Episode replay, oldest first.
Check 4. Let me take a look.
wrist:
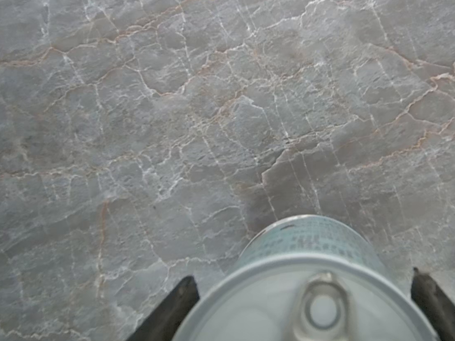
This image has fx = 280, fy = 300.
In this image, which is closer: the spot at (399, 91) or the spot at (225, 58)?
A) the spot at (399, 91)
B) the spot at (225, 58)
A
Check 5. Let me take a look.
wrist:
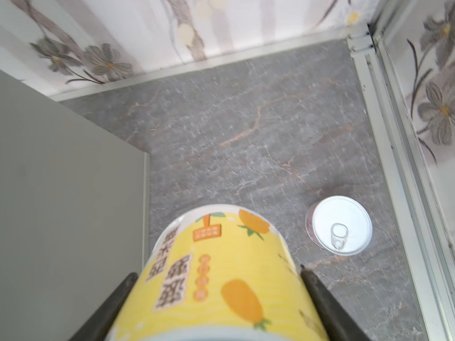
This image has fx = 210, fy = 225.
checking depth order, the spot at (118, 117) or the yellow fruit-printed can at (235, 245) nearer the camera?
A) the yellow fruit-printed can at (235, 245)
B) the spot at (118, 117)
A
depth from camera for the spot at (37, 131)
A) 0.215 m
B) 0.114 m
A
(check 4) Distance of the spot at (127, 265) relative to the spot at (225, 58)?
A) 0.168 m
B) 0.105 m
B
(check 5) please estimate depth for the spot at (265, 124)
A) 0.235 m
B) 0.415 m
B
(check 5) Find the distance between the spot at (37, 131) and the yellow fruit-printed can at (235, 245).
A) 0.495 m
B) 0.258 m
B
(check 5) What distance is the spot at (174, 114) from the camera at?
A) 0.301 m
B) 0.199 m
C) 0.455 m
C
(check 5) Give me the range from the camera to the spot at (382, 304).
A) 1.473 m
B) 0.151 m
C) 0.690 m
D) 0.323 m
D
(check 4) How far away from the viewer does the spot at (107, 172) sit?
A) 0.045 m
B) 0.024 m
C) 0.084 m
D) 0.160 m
D
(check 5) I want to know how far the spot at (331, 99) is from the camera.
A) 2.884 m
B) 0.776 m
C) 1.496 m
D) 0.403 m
D
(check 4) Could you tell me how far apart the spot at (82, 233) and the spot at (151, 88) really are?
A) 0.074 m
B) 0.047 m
A
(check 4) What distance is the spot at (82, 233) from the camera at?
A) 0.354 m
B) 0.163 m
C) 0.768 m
B
